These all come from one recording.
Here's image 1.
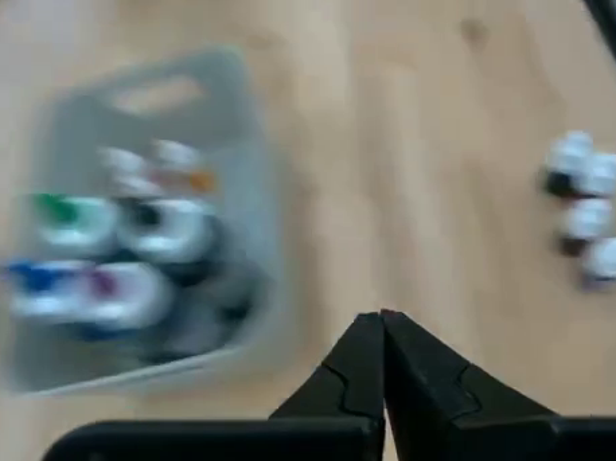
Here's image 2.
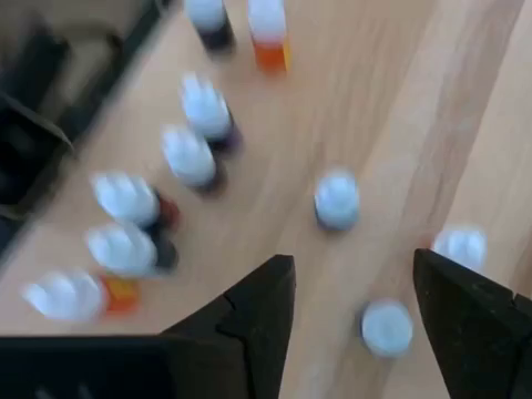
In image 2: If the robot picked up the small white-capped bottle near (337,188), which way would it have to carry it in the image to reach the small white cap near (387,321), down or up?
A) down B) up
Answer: A
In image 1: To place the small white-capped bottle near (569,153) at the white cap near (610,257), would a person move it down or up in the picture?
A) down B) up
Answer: A
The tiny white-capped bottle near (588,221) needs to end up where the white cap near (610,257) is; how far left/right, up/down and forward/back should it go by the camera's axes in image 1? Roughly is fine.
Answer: 0.01m to the right, then 0.02m down, then 0.01m back
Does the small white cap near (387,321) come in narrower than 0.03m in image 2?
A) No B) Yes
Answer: B
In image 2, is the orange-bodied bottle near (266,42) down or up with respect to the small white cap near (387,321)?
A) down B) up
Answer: B
